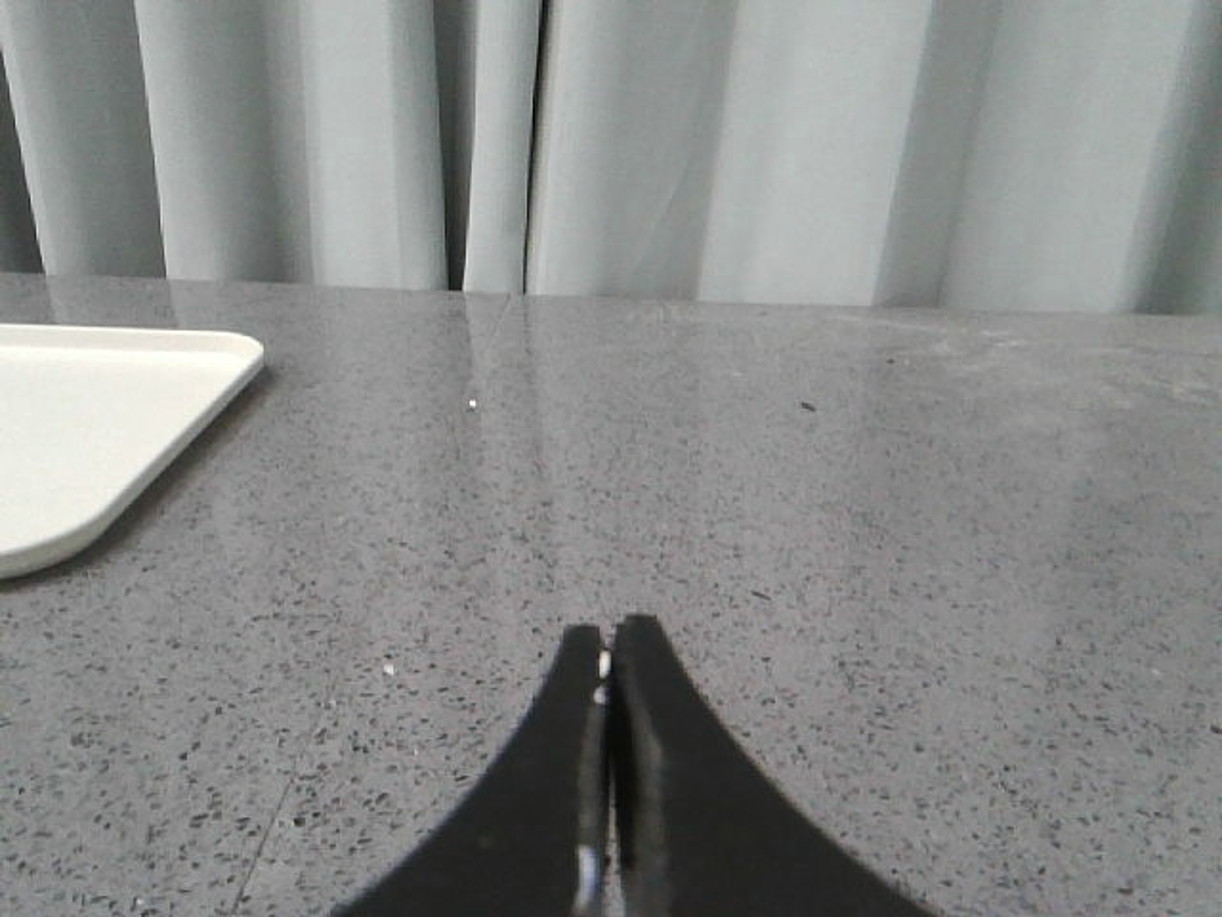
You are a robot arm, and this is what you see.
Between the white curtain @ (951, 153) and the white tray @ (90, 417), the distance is 20.3 inches.
